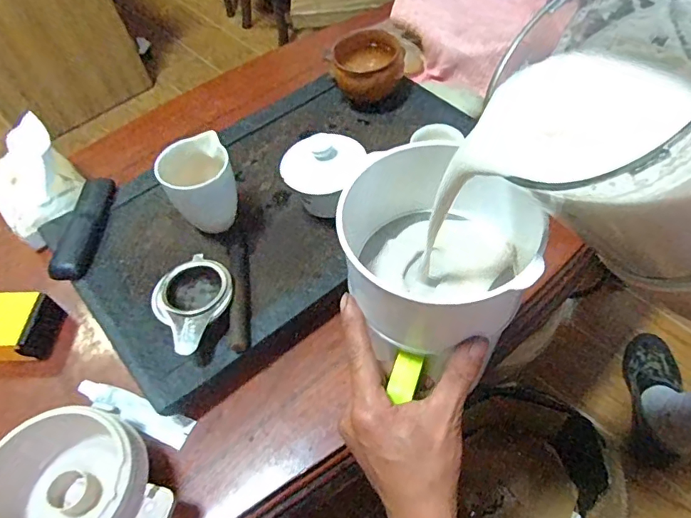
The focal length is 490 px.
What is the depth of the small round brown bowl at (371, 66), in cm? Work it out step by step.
Edges: (369, 28), (368, 104)
Physical size ~ 9.9 cm
Size in pixels = sqrt((369 - 368)**2 + (104 - 28)**2) = 76 px
Distance from the camera = focal length * physical size / size in pixels = 490 * 9.9 / 76 = 63.8 cm
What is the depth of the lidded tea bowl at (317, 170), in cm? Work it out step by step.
Edges: (350, 137), (308, 213)
Physical size ~ 9.5 cm
Size in pixels = sqrt((350 - 308)**2 + (213 - 137)**2) = 87 px
Distance from the camera = focal length * physical size / size in pixels = 490 * 9.5 / 87 = 53.5 cm
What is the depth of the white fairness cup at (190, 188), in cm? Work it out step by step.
Edges: (176, 141), (227, 231)
Physical size ~ 11.2 cm
Size in pixels = sqrt((227 - 176)**2 + (231 - 141)**2) = 103 px
Distance from the camera = focal length * physical size / size in pixels = 490 * 11.2 / 103 = 53.3 cm
